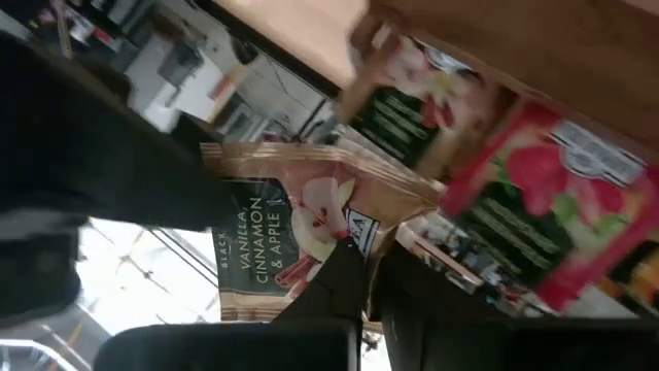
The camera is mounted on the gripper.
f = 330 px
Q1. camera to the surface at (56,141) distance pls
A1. 3.7 in.

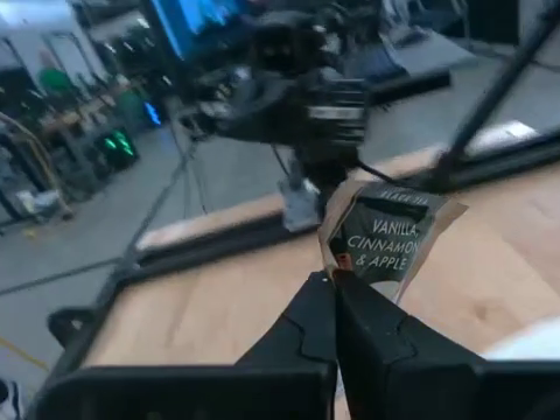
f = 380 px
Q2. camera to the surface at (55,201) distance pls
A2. 150.2 in.

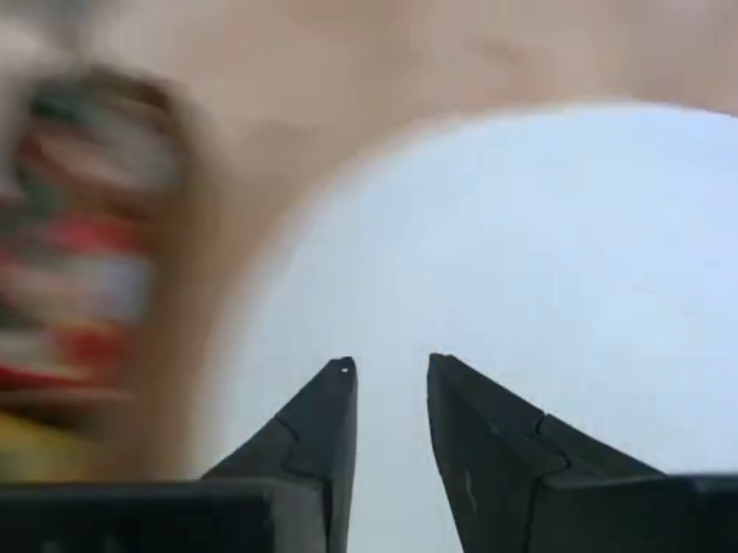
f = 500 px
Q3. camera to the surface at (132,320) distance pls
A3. 7.4 in.

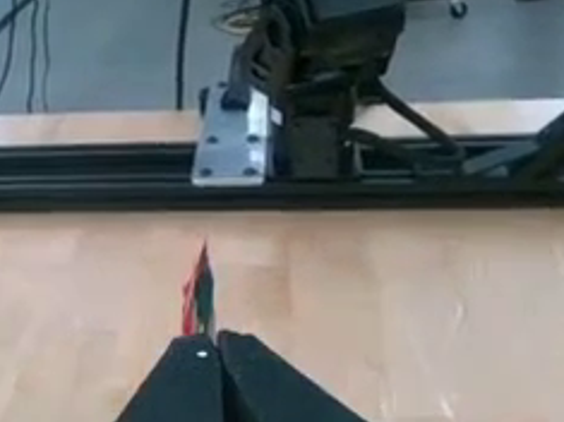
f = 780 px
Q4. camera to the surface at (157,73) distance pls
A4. 119.8 in.

